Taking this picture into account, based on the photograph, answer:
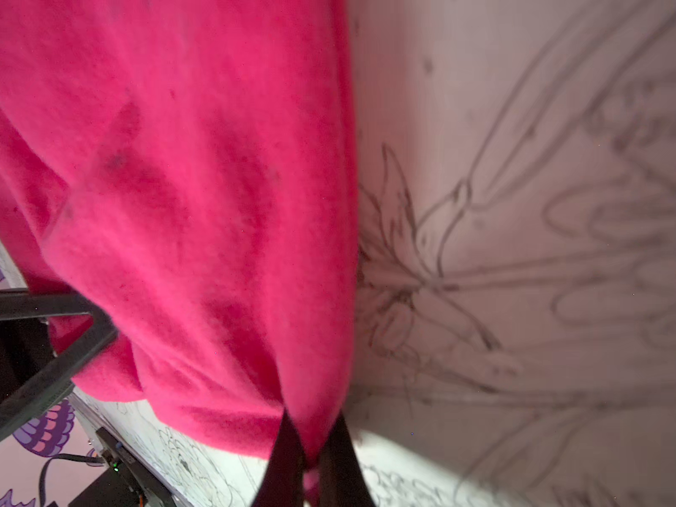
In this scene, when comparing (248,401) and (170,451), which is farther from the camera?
(170,451)

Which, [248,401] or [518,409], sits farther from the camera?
[248,401]

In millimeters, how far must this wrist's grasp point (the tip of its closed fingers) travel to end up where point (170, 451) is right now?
237

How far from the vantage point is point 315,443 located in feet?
0.24

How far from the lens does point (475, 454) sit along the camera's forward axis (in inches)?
3.01

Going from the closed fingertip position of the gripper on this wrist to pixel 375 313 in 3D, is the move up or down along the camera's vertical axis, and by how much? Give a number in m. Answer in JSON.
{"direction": "up", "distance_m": 0.035}

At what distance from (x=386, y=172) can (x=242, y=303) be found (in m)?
0.05

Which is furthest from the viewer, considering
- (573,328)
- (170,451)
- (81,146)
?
(170,451)

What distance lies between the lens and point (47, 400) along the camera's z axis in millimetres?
115

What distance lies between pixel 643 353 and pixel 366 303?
0.163ft

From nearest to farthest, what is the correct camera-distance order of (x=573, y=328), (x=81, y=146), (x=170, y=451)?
(x=573, y=328) → (x=81, y=146) → (x=170, y=451)

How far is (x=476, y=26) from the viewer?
0.04 metres

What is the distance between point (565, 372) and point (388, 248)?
0.04 m

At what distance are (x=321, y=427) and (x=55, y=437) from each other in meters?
0.77

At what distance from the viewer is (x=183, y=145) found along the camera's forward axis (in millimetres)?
57

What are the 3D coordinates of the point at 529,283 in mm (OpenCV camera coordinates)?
(35, 5, 55)

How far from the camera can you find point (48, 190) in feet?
0.32

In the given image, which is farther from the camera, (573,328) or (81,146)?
(81,146)

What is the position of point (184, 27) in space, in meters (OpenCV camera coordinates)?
(-0.028, -0.038, 0.049)

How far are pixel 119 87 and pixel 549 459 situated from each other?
0.13m

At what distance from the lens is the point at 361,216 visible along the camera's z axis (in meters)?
0.07

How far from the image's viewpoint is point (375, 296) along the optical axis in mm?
74

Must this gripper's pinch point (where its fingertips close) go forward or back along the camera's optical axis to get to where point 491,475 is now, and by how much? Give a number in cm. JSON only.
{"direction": "back", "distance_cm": 1.9}

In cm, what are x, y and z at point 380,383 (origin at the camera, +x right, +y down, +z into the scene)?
(1.2, 3.5, 8.4)

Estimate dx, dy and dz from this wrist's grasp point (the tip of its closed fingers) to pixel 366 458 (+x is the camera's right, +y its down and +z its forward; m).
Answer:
(0.016, 0.017, 0.005)

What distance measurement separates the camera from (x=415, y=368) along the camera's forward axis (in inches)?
2.98

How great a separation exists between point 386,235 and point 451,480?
0.07m
